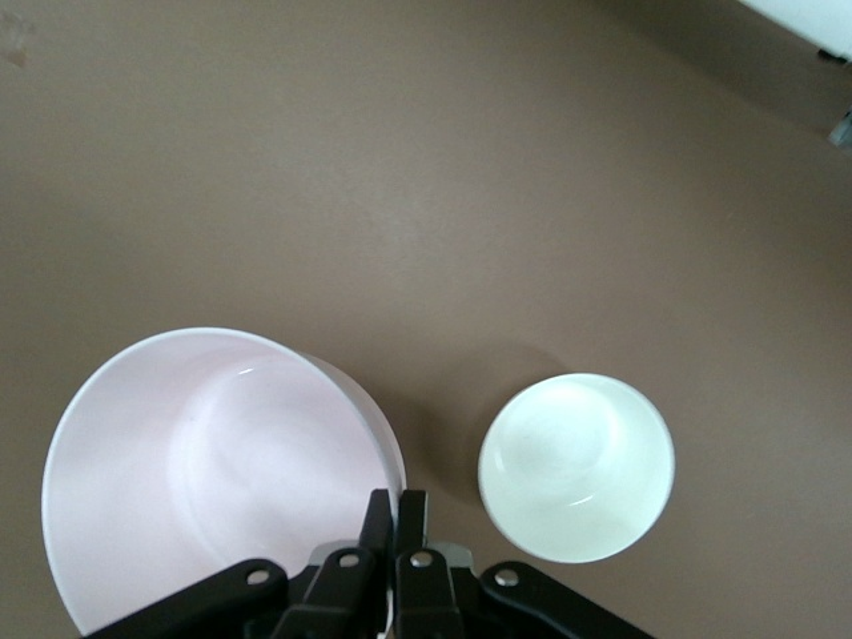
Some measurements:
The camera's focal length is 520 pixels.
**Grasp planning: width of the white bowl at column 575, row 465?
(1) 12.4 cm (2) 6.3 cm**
(1) 12.4 cm

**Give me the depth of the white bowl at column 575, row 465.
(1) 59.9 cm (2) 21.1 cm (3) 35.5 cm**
(3) 35.5 cm

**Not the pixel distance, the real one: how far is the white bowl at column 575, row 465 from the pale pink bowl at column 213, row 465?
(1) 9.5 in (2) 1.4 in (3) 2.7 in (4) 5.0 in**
(1) 9.5 in

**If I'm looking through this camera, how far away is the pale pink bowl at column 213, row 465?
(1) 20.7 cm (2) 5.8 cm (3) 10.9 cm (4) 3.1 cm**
(1) 20.7 cm

